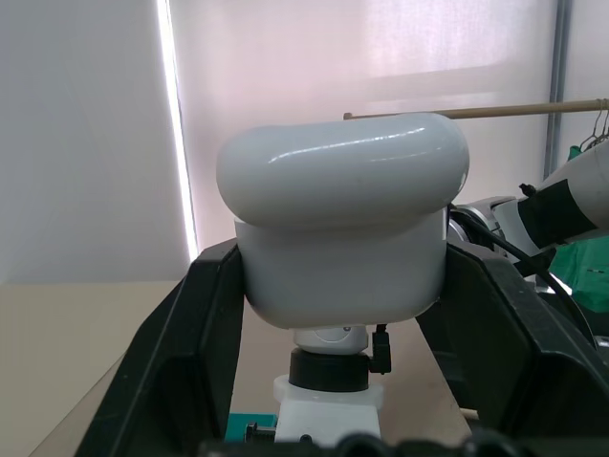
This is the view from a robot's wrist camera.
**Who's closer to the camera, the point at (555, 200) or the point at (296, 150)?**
The point at (296, 150).

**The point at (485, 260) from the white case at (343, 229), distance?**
3.0cm.

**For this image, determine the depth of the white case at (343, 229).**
8.2cm.

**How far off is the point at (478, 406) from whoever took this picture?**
7.2cm.

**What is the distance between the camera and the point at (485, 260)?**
7.6cm.

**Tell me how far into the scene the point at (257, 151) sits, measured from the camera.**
7.3cm.

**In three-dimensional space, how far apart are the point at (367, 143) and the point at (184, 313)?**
4.6cm.

